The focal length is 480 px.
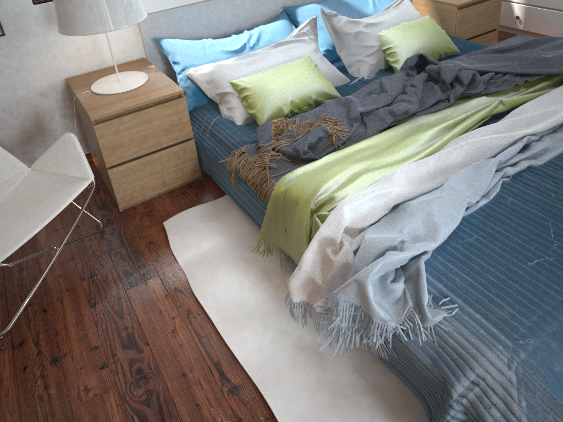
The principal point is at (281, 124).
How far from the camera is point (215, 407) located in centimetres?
141

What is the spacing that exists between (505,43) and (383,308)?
6.32 feet

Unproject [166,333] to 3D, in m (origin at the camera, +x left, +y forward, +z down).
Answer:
(0.40, 1.66, 0.72)

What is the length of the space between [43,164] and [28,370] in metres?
0.84

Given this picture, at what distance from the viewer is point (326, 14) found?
276cm

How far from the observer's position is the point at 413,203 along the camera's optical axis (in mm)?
1552

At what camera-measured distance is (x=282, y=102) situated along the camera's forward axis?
2.27m

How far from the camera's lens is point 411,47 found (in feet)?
8.73

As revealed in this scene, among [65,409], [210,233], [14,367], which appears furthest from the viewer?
[210,233]

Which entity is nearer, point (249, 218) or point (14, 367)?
point (14, 367)

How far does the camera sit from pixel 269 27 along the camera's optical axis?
2.84 m

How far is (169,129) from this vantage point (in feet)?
7.43

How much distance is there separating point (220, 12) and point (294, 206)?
1536mm

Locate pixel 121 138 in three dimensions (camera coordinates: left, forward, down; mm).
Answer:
(719, 2153, 64)

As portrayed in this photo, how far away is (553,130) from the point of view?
2004mm

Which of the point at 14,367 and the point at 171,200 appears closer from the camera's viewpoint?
the point at 14,367

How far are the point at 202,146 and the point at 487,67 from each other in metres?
1.43

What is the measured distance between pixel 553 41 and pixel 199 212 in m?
2.05

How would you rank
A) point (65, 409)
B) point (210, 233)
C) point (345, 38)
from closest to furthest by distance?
point (65, 409), point (210, 233), point (345, 38)

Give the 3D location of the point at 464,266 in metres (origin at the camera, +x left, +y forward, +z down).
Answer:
(-0.53, 1.40, 0.42)

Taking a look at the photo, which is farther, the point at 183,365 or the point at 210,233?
the point at 210,233

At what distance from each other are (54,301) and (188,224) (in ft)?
1.95

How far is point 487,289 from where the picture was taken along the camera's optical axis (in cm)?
132
